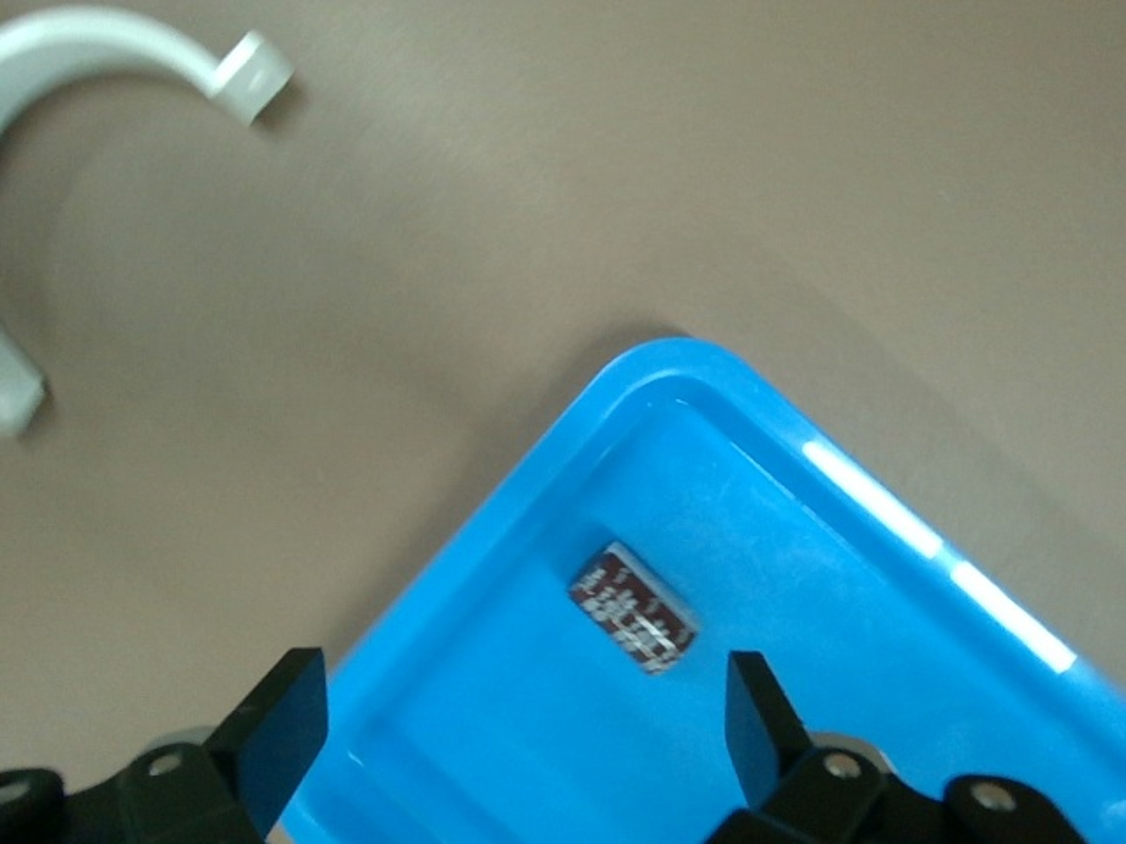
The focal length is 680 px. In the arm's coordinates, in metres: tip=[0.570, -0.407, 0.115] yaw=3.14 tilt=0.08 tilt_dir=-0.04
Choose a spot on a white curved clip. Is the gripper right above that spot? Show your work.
White curved clip: at (53, 48)
Where the gripper would land: (566, 556)
Offset right in the picture ≈ -0.191 m
Offset up in the picture ≈ 0.204 m
Picture right, in the arm's axes = (cos(yaw), sin(yaw)) = (cos(3.14), sin(3.14)) = (-1.000, 0.002)
Picture up, in the arm's axes = (-sin(yaw), cos(yaw)) = (-0.002, -1.000)
Move = offset right * picture right + offset up * picture up = -0.191 * (-1.000, 0.002) + 0.204 * (-0.002, -1.000) = (0.191, -0.204) m
Goal = tip + move = (0.570, -0.407) + (0.191, -0.204) = (0.761, -0.611) m
Length of the move = sqrt(0.191^2 + (-0.204)^2) = 0.279 m
Lined up (within 0.02 m)? 0.279 >= 0.02, so no
